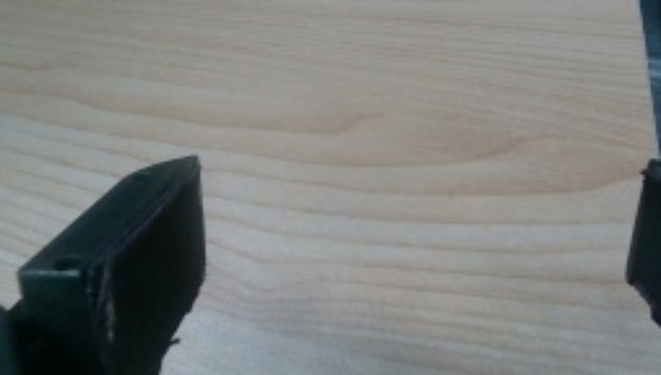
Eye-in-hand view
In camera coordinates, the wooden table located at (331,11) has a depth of 24.5 centimetres.
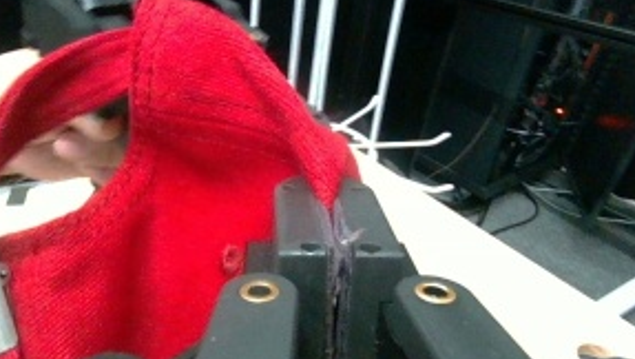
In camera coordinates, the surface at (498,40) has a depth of 160.6 centimetres.
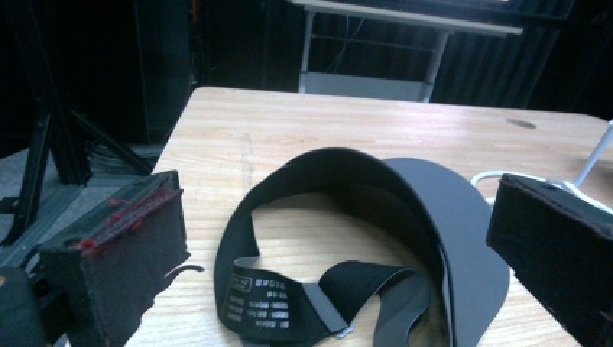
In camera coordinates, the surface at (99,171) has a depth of 124.7 centimetres.
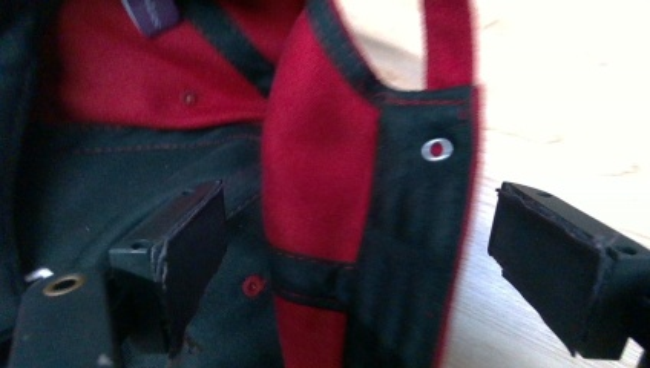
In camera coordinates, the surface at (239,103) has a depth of 15.6 centimetres.
